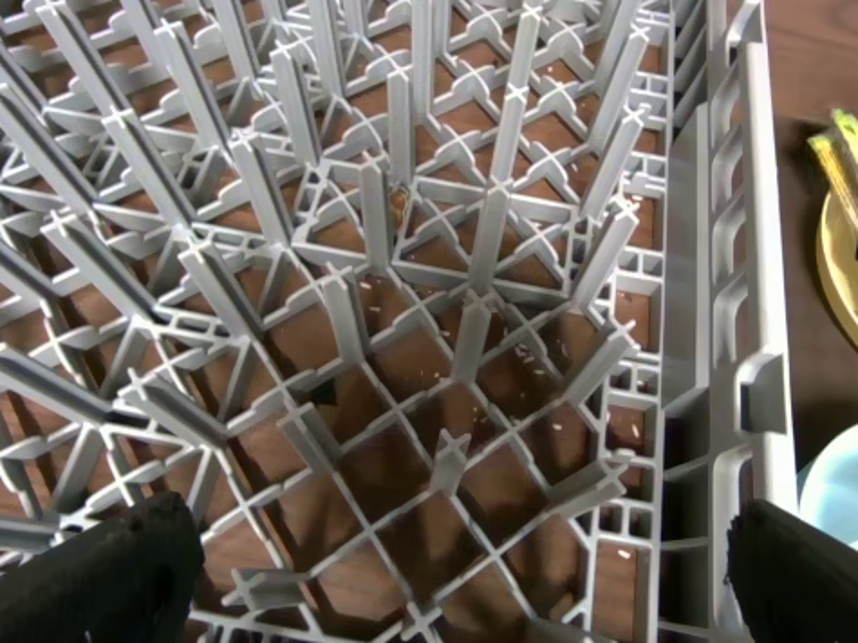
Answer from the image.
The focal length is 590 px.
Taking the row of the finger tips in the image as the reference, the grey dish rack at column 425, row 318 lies above it.
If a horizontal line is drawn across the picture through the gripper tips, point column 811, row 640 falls below it.
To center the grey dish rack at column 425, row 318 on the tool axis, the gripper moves 1.8 centimeters to the left and 5.3 centimeters down.
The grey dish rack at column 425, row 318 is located 19.4 centimeters from the end effector's fingertips.
